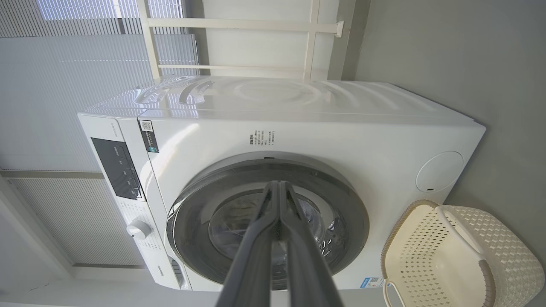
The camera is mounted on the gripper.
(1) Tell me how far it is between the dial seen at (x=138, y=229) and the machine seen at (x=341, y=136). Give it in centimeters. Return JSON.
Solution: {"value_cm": 50.7}
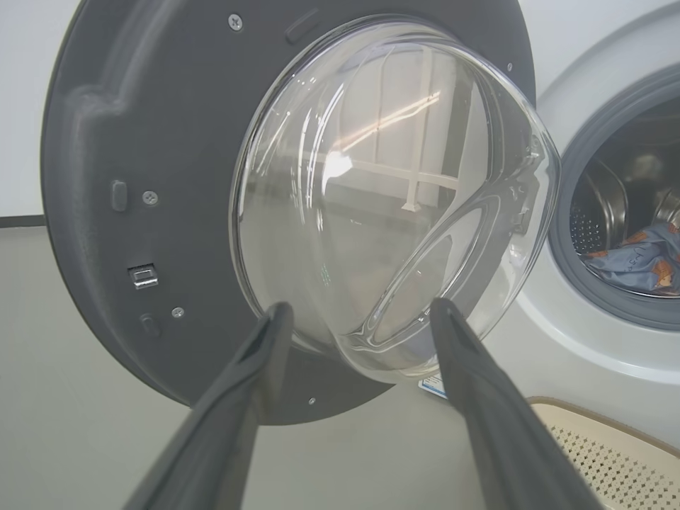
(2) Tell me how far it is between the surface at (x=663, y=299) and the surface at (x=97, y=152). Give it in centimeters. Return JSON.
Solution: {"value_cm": 65.8}
